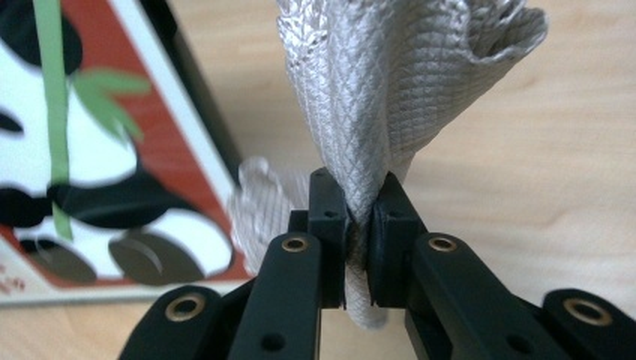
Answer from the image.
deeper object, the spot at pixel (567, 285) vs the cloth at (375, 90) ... the spot at pixel (567, 285)
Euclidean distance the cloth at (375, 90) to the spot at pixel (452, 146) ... 14.6 centimetres
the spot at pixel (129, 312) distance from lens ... 19.8 centimetres
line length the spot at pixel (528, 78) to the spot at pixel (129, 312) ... 29.4 centimetres
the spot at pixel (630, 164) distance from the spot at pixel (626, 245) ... 4.6 centimetres
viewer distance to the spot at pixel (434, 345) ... 6.4 centimetres
